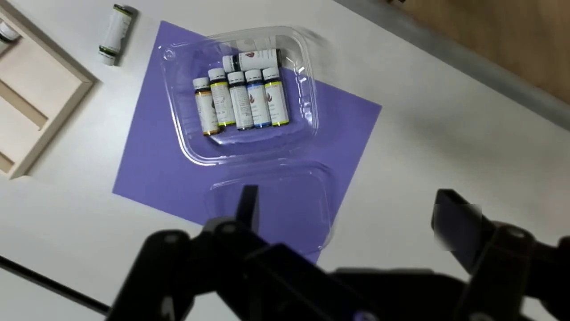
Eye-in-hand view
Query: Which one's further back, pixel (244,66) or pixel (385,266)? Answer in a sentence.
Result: Pixel (385,266) is the farther one.
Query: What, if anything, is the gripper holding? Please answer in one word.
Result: Nothing
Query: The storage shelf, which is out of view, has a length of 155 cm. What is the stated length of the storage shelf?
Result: 155 cm
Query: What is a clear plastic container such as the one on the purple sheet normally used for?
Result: It is normally used for storing or carrying food or small items.
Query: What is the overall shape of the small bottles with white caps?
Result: The small bottles are cylindrical.
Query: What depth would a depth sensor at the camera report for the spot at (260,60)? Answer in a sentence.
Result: It's roughly 43.6 cm from the lens.
